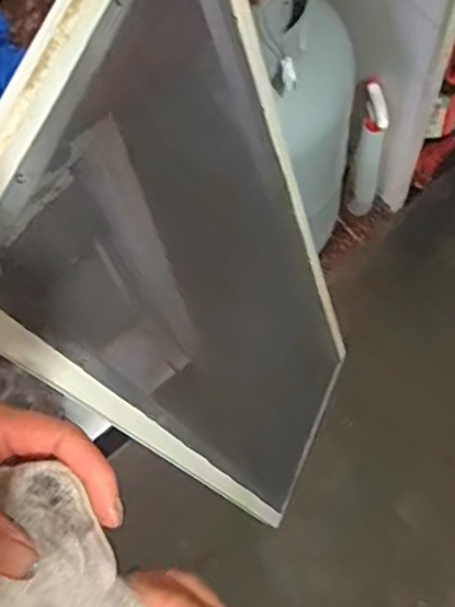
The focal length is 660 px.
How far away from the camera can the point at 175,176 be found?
80.7 centimetres

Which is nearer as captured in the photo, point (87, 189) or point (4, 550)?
point (4, 550)

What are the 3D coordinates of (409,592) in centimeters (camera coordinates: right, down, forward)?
(33.2, 52.6, 112.9)

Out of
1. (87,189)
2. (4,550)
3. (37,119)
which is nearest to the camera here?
(4,550)

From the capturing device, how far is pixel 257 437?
115.3 cm

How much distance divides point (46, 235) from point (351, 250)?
729 millimetres

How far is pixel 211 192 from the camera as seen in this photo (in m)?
0.84

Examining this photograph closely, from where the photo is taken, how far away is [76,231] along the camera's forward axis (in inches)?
35.95

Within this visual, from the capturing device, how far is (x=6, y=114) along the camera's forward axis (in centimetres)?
41.4

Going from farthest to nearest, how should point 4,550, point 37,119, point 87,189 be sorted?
point 87,189, point 37,119, point 4,550

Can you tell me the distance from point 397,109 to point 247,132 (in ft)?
1.79

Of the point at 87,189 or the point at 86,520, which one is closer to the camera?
the point at 86,520

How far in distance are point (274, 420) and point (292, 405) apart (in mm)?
42

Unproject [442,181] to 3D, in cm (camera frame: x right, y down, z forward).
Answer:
(46.4, -25.5, 146.1)

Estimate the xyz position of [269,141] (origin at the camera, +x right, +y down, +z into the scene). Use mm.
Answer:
(48, -173, 767)

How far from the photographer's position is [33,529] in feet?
0.88

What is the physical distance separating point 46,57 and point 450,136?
1.04m

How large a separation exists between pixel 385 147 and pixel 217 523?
757mm

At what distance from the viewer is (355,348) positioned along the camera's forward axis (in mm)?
1448

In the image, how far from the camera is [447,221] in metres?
1.44

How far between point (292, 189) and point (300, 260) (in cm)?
14.3

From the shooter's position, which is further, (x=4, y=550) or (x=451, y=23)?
(x=451, y=23)

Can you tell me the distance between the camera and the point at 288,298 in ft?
3.34
